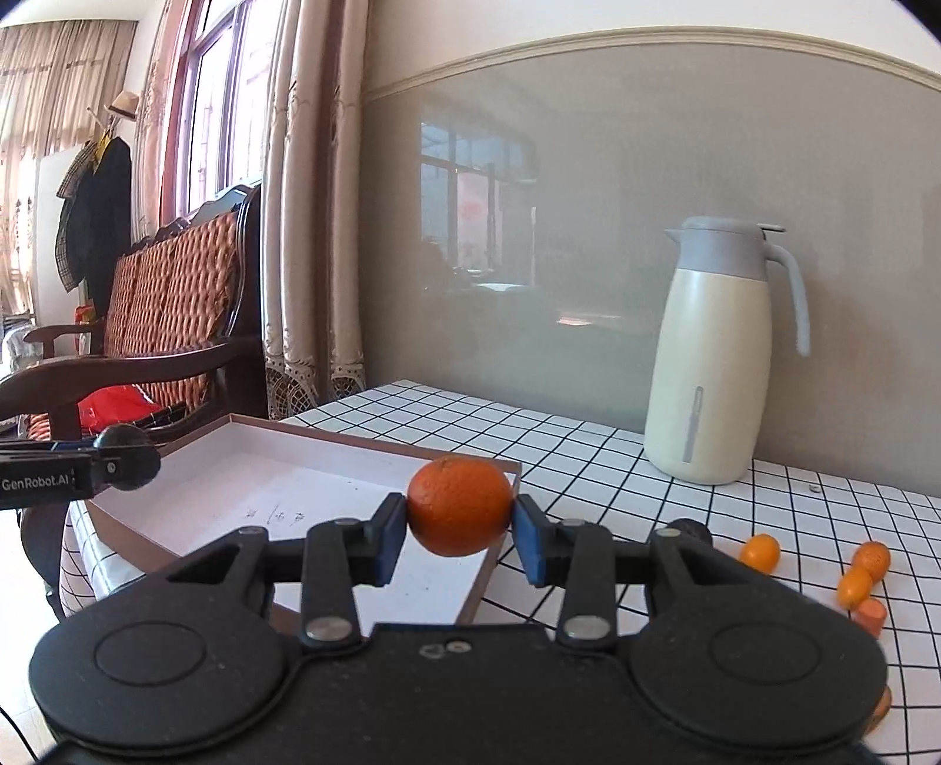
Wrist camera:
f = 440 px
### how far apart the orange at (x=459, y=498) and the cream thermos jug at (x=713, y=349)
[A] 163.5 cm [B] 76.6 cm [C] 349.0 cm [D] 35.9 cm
[D] 35.9 cm

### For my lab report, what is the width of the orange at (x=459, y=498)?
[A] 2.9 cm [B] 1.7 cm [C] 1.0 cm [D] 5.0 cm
[A] 2.9 cm

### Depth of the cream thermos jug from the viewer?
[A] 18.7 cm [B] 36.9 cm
[B] 36.9 cm

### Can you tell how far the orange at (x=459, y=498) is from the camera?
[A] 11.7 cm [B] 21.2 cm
[A] 11.7 cm

